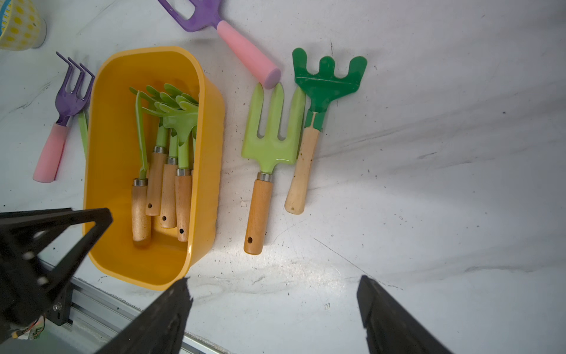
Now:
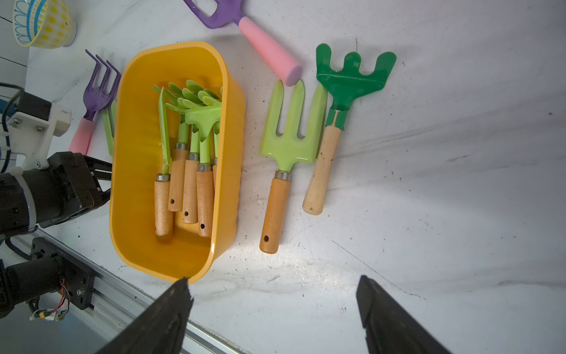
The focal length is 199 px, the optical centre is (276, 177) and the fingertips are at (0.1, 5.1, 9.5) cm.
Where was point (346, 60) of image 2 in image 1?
[321, 64]
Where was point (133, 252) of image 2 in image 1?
[110, 260]
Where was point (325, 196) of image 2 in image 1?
[306, 195]
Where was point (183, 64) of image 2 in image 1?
[160, 68]
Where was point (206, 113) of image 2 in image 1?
[184, 117]
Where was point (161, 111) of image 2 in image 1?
[137, 115]
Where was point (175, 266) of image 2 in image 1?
[153, 272]
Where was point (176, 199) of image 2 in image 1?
[153, 203]
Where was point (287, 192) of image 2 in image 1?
[269, 193]
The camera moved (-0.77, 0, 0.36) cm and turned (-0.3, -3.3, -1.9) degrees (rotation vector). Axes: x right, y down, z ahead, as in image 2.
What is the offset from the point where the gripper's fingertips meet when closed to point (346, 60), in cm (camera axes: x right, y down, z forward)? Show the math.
Match in image 1: (321, 64)
Lens distortion: small
Without the rotation = (321, 64) rotated by (0.3, 3.3, 1.9) degrees = (337, 63)
Shift in x = 337 − 346 = -9 px, too small to triangulate
Depth ≈ 20.5 cm
Right of the camera ≈ 7.2 cm
Down from the camera ≈ -11.3 cm
From the fingertips = (right, down, depth) − fingertips = (7.2, -11.3, 20.5) − (0.1, 5.1, 9.5) = (7.1, -16.4, 11.0) cm
Between the fingers? no
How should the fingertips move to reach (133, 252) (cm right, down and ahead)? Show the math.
Match in image 1: (110, 260)
Lens distortion: small
Without the rotation = (110, 260) rotated by (0.3, 3.3, 1.9) degrees = (126, 250)
Shift in x = 126 − 133 = -7 px, too small to triangulate
Depth ≈ 25.1 cm
Right of the camera ≈ -18.1 cm
Down from the camera ≈ 8.9 cm
From the fingertips = (right, down, depth) − fingertips = (-18.1, 8.9, 25.1) − (0.1, 5.1, 9.5) = (-18.2, 3.8, 15.6) cm
Between the fingers? no
